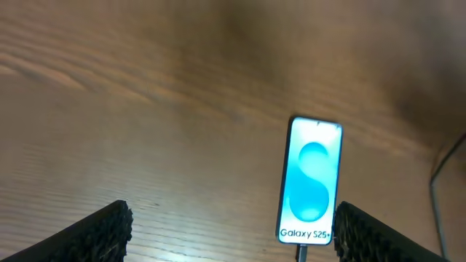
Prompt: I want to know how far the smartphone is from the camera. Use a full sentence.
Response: From the lens, the smartphone is about 30.0 cm away.

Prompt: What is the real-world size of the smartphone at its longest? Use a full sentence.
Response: The longest measurement of the smartphone is around 15.8 cm.

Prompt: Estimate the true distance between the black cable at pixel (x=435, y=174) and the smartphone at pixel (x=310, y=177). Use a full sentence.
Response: The black cable at pixel (x=435, y=174) and the smartphone at pixel (x=310, y=177) are 21.8 cm apart.

